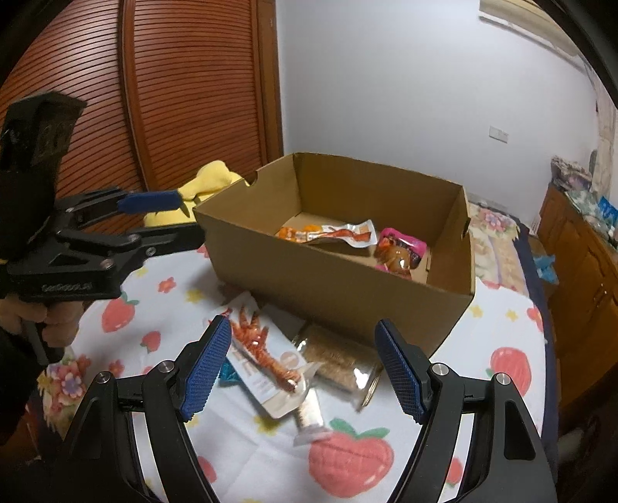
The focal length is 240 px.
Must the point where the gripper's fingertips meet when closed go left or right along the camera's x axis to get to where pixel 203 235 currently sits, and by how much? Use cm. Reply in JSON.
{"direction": "left", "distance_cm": 6.5}

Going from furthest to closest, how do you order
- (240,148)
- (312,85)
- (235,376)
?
(312,85) > (240,148) > (235,376)

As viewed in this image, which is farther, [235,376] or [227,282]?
[227,282]

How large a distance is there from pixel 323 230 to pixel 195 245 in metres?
0.28

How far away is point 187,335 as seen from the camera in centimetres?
26.6

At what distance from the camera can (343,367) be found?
211 millimetres

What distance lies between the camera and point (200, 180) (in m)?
0.69

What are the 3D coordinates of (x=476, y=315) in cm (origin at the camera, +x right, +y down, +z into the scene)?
(23.9, 8.1, 25.7)

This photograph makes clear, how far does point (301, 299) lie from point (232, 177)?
2.083 feet

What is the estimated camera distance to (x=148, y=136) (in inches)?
25.32

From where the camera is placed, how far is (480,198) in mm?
1562

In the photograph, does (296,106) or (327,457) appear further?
(296,106)

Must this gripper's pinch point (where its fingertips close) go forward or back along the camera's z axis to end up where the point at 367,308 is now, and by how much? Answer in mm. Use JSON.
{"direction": "forward", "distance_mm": 75}

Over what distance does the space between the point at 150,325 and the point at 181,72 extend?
915 millimetres

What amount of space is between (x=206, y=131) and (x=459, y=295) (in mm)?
1058

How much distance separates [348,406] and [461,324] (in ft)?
0.59

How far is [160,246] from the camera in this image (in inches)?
4.67

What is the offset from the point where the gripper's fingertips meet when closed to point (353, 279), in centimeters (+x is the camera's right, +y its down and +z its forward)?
(3.9, -1.8, 5.9)

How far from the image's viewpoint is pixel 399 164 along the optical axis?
1798 mm

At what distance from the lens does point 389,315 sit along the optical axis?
0.636ft

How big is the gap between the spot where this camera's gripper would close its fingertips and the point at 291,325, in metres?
0.15

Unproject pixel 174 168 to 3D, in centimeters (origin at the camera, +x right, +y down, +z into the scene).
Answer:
(-50.9, -34.7, 79.8)

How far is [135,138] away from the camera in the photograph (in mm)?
599

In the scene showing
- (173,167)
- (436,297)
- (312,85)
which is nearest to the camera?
(436,297)

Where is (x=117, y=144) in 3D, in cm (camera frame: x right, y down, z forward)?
(-64.6, -39.0, 57.1)

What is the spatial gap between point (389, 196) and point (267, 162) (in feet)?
3.51
